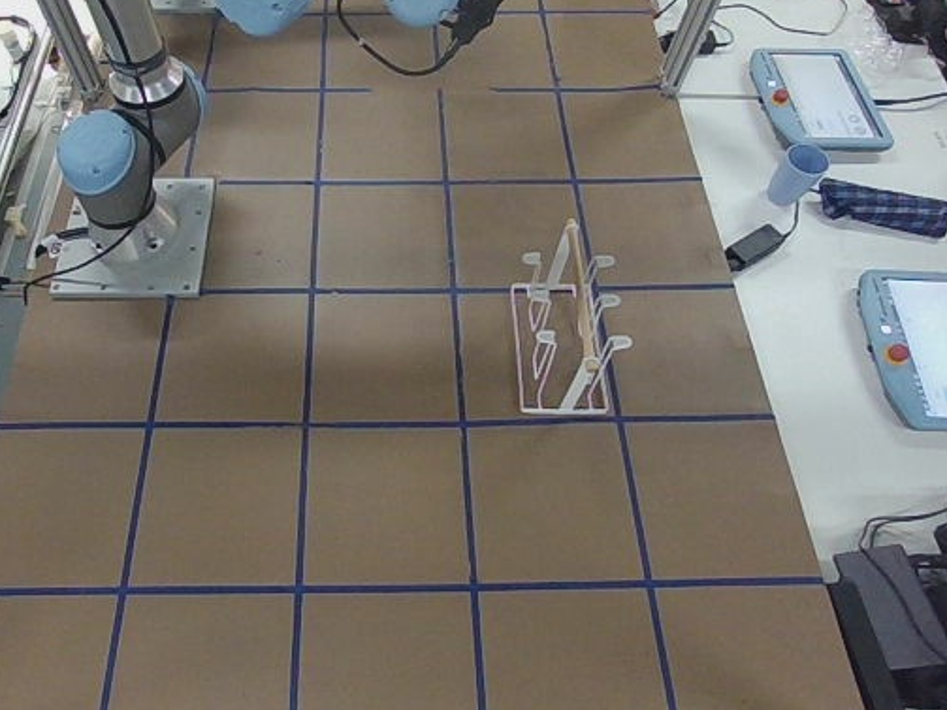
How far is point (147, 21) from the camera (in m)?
0.974
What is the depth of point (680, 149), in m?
1.335
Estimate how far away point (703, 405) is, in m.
1.067
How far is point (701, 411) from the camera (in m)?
1.062
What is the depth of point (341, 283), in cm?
118.7
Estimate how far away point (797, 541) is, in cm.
96.9
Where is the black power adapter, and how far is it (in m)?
(759, 242), 1.289 m
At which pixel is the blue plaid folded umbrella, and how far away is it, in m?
(838, 198), 1.331 m
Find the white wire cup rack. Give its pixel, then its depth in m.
(563, 353), 1.113 m
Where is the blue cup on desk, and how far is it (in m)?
(802, 164), 1.302 m
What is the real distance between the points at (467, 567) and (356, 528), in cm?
16.3
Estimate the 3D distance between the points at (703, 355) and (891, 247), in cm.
51.8
